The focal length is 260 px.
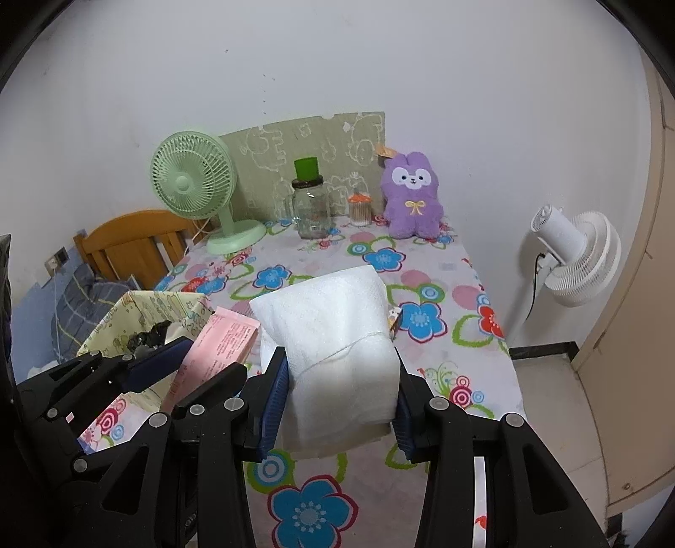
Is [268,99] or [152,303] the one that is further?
[268,99]

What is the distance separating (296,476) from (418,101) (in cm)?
74.2

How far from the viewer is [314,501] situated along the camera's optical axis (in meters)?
0.188

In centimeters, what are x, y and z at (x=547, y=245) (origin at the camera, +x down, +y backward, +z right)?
(-11.2, -50.1, 55.0)

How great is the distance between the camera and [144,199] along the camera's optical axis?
722mm

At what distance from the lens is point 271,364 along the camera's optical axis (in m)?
0.101

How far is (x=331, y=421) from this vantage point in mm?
89

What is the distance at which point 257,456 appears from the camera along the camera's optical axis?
6.3 cm

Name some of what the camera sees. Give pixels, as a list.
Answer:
- white fan (578, 257)

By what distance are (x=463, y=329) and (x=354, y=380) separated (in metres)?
0.308

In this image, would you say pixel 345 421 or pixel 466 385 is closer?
pixel 345 421

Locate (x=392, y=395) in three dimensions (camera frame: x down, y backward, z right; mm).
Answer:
(37, -84, 20)

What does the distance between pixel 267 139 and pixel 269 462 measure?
70.2 cm

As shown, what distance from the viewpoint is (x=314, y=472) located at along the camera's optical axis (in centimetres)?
21.3

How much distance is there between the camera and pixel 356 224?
644 millimetres

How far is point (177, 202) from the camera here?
485mm

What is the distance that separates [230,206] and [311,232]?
0.785ft

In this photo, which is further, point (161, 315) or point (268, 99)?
point (268, 99)
